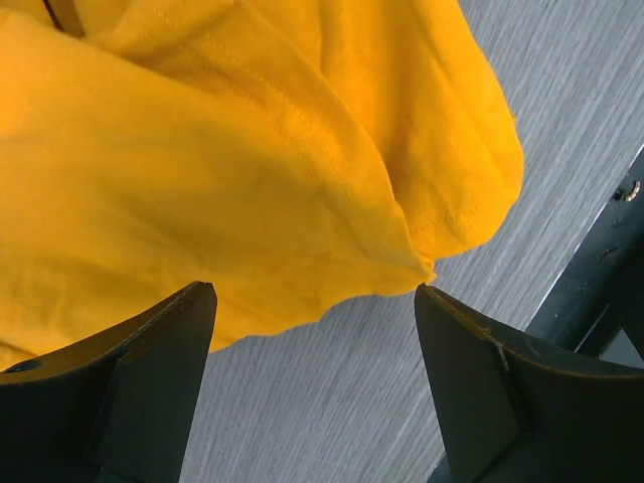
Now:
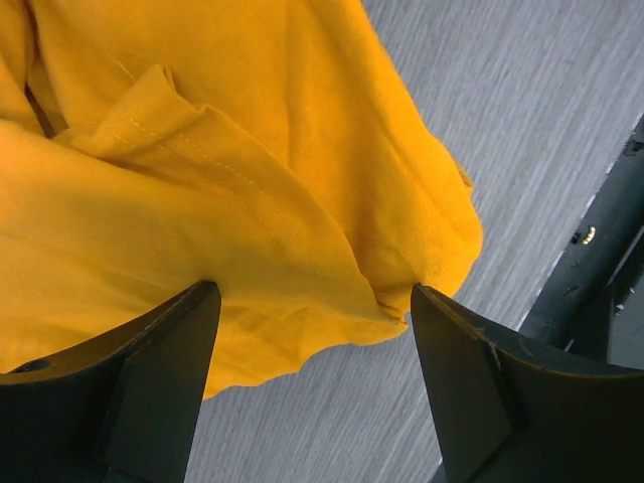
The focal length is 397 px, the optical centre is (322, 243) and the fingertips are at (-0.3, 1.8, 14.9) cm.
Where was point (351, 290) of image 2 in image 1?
[382, 228]
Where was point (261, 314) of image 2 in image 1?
[283, 256]
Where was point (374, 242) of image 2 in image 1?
[407, 174]
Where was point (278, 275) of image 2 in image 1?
[305, 210]
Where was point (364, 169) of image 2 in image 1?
[400, 89]
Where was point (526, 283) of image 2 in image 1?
[564, 237]
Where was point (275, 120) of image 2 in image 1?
[308, 32]
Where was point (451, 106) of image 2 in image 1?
[493, 36]
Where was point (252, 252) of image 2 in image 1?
[278, 179]
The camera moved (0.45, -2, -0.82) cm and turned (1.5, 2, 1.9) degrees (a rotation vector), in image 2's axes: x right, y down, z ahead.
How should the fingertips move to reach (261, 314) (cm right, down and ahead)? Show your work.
Match in image 1: (283, 256)
Lens distortion: small
With the camera's turn undone = (283, 256) rotated by (-1.5, -2, -1.9) degrees = (270, 268)
Parallax in y = 268 - 314 = -46 px
Pixels from centre = 268 - 243 = 25 px
Depth = (focal length × move down - pixels from centre × move ahead) / parallax = (397 × (-2) - 25 × (-0.82)) / (-46) = (-794 - (-20.5)) / (-46) = -773.5 / (-46) = 16.8 cm
Right of the camera = (x - centre x) × depth / focal length = (261 - 322) × 16.8 / 397 = -2.6 cm
Down from the camera = (y - centre y) × depth / focal length = (314 - 243) × 16.8 / 397 = 3.0 cm
Offset = (right, down, depth) - fingertips = (-2.6, 3.0, 16.8) - (-0.3, 1.8, 14.9) = (-2.3, 1.2, 1.9) cm
Is that point where the fingertips would close? no
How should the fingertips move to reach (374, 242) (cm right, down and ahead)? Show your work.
Match in image 1: (407, 174)
Lens distortion: small
With the camera's turn undone = (407, 174) rotated by (-1.5, -2, -1.9) degrees = (390, 183)
Parallax in y = 183 - 242 = -59 px
Pixels from centre = 183 - 243 = -60 px
Depth = (focal length × move down - pixels from centre × move ahead) / parallax = (397 × (-2) - (-60) × (-0.82)) / (-59) = (-794 - 49.2) / (-59) = -843.2 / (-59) = 14.3 cm
Right of the camera = (x - centre x) × depth / focal length = (374 - 322) × 14.3 / 397 = 1.9 cm
Down from the camera = (y - centre y) × depth / focal length = (242 - 243) × 14.3 / 397 = 0.0 cm
Offset = (right, down, depth) - fingertips = (1.9, 0.0, 14.3) - (-0.3, 1.8, 14.9) = (2.2, -1.8, -0.6) cm
Is that point where the fingertips would close? maybe
